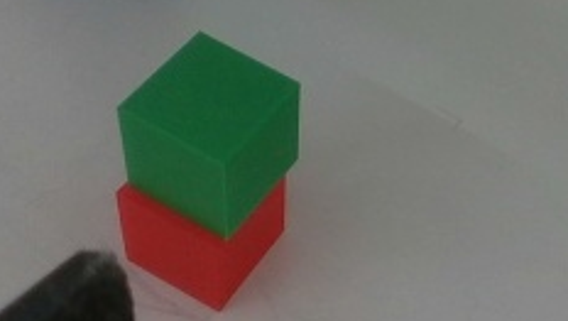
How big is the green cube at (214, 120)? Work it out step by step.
Physical size ≈ 7.0 cm
Edge pixels: (166, 205), (249, 60)
Apparent size = √((249 - 166)² + (205 - 60)²) = 167 px
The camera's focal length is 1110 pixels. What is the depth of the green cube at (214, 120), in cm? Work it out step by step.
Depth = focal length · physical size / apparent size = 1110 · 7.0 / 167 = 46.5 cm
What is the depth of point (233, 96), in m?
0.434
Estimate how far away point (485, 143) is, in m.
0.576
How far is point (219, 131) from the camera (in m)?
0.424
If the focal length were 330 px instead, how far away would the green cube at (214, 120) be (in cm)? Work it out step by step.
Depth = focal length · physical size / apparent size = 330 · 7.0 / 167 = 13.8 cm
